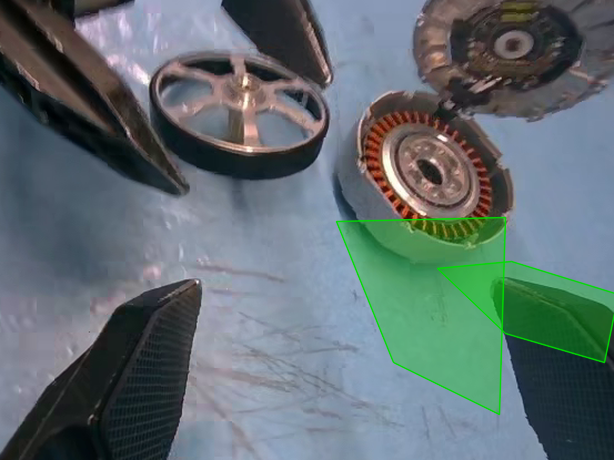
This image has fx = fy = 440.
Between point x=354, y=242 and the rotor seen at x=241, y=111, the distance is 87 mm.
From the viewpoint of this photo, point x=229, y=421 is 169 mm away.
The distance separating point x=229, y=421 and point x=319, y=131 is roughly 130 mm.
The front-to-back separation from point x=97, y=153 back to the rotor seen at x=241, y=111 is 89 mm.
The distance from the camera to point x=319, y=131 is 202 mm.
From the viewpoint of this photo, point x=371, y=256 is 229 mm away.
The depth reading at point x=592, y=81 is 183 mm.
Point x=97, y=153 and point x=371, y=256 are 151 mm apart.
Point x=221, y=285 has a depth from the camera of 194 mm.
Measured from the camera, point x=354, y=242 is 230 mm away.
